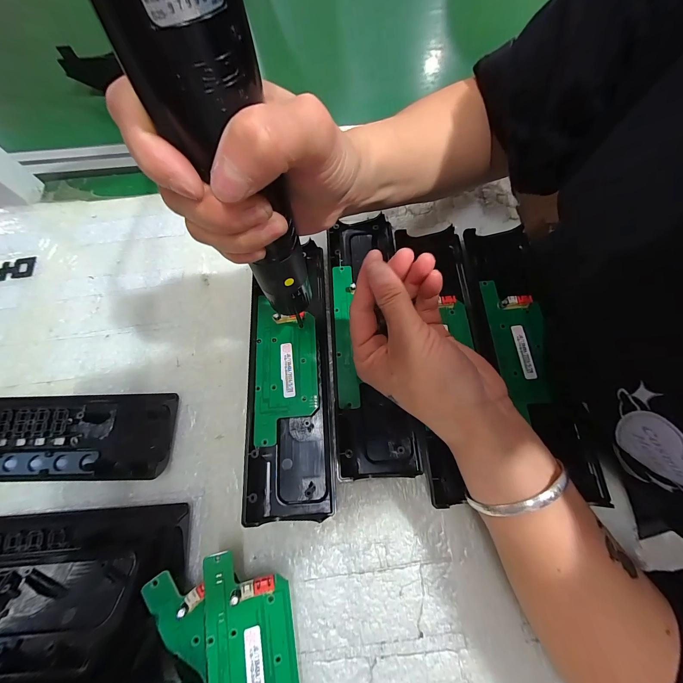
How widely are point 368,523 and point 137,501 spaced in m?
0.19

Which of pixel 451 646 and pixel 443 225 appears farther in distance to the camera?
pixel 443 225

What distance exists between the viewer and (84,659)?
16.2 centimetres

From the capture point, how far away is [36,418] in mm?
257

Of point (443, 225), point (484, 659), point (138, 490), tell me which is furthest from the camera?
point (443, 225)

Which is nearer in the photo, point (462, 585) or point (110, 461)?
point (462, 585)

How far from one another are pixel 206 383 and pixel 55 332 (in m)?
0.17

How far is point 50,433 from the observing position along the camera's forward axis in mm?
253

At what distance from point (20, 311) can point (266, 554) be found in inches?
13.52

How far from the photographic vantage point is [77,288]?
0.31 meters

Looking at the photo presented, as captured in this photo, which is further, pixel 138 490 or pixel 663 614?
pixel 138 490

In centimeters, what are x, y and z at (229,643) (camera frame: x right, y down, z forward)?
(-7.2, 19.5, 19.0)

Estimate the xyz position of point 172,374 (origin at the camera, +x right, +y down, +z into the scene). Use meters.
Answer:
(-0.157, 0.031, 0.273)

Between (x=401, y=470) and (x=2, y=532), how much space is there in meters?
0.32

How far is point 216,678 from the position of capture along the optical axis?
18.5cm

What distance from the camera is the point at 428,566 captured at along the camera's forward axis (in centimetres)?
21.9

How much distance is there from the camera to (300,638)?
209 mm

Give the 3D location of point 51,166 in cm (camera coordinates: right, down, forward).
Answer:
(-36.5, -22.1, 37.1)

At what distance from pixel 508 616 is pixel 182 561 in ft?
0.78

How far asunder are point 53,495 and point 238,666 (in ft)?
0.66

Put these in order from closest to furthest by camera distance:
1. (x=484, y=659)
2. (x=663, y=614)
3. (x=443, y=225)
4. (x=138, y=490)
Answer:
1. (x=663, y=614)
2. (x=484, y=659)
3. (x=138, y=490)
4. (x=443, y=225)

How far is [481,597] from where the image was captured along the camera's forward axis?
211 mm

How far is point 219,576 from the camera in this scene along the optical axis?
0.658 ft
